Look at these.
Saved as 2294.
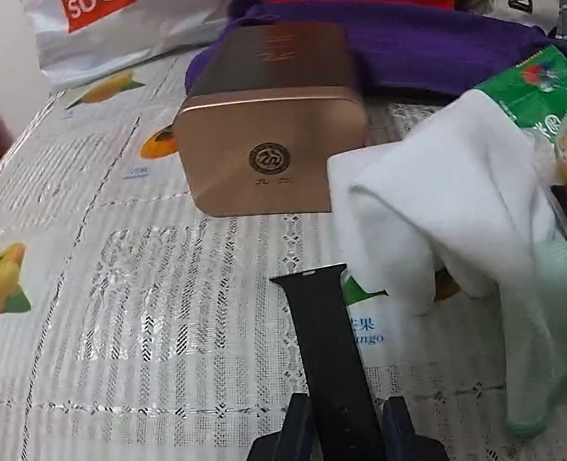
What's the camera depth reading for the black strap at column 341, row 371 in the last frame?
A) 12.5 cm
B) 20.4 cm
A)
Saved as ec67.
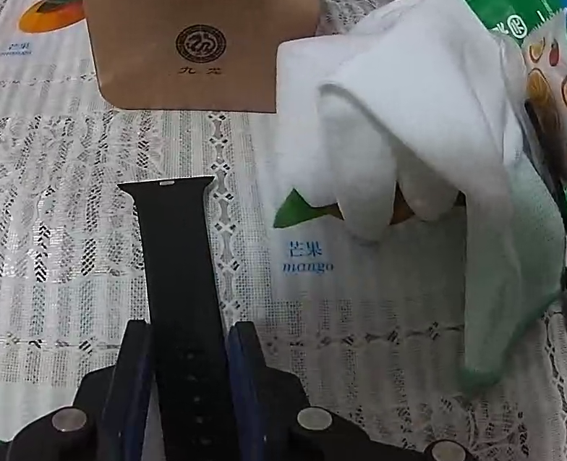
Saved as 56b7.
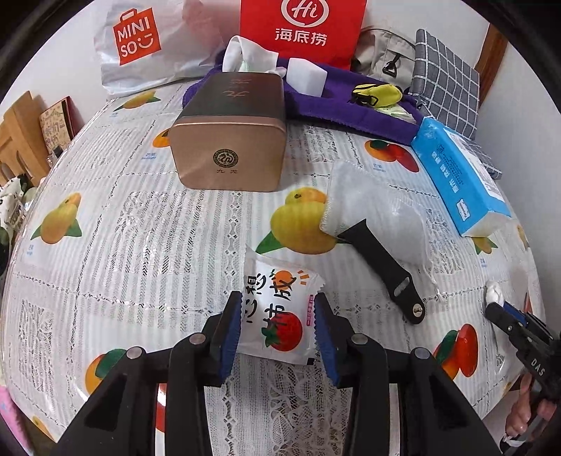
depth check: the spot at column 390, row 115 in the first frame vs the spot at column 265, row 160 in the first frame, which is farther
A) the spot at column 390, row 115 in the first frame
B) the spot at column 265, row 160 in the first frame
A)
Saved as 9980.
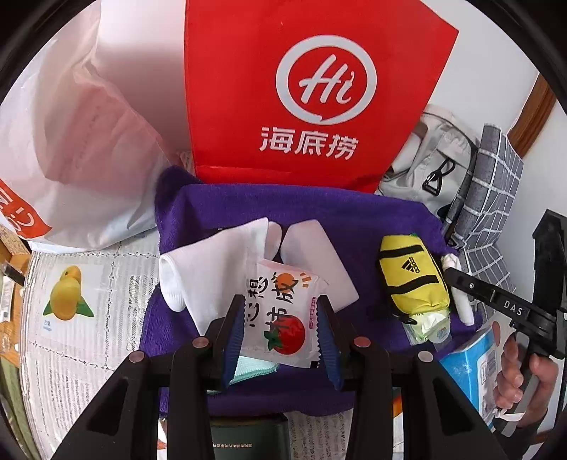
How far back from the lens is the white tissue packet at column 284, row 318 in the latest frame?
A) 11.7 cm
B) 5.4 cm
A)
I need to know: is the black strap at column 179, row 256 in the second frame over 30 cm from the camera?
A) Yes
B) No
B)
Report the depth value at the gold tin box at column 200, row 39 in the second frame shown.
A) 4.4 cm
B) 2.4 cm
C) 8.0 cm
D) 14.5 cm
D)
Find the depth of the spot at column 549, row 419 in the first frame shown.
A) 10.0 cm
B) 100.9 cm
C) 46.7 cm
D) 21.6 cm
A)
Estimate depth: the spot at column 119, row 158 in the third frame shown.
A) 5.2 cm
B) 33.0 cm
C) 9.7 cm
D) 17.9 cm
D)
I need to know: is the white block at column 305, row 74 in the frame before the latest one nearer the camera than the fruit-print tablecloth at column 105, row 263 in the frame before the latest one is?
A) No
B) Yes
A)
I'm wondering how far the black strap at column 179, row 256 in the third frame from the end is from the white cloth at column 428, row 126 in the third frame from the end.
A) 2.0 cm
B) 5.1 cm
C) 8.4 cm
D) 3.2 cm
C)
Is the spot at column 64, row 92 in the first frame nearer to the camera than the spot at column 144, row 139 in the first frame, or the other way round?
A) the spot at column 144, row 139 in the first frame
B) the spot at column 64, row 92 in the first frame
A)
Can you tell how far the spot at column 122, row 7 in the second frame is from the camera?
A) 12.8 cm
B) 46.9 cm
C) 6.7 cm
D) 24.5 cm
A)
